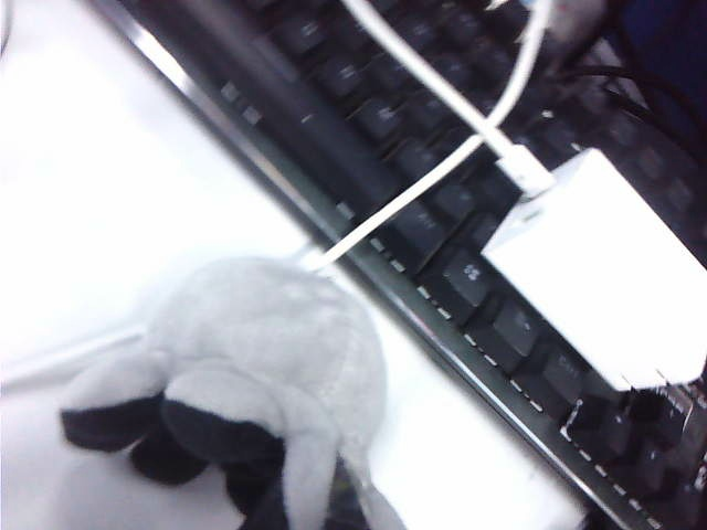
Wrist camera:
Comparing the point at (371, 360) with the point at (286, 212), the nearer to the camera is the point at (371, 360).
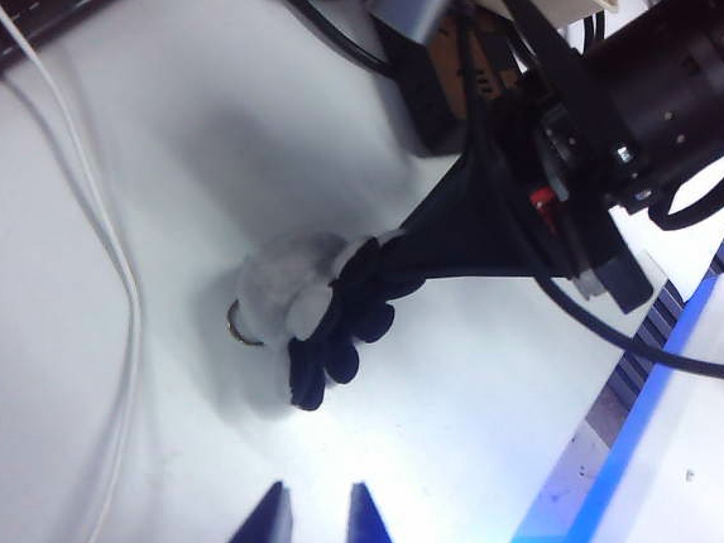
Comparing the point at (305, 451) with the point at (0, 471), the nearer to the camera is the point at (0, 471).
